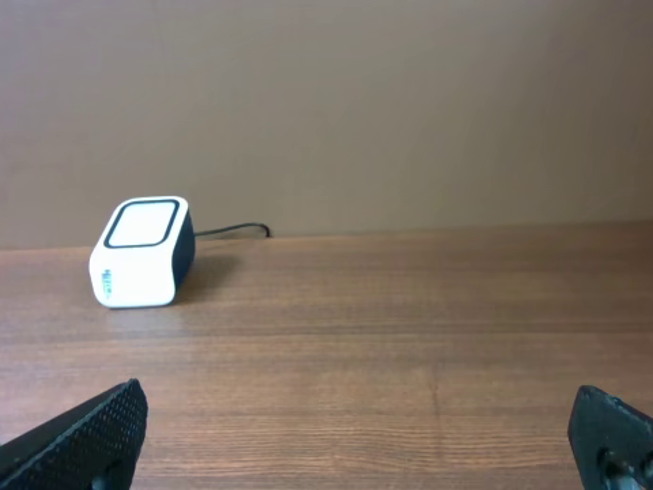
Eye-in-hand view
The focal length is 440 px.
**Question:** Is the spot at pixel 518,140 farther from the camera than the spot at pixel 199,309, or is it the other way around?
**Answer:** The spot at pixel 518,140 is more distant.

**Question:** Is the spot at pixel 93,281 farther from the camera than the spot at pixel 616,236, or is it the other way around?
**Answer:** The spot at pixel 616,236 is more distant.

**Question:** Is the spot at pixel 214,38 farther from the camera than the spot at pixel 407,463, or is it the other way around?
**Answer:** The spot at pixel 214,38 is more distant.

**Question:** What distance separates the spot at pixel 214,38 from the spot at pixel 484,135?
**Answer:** The distance is about 358 mm.

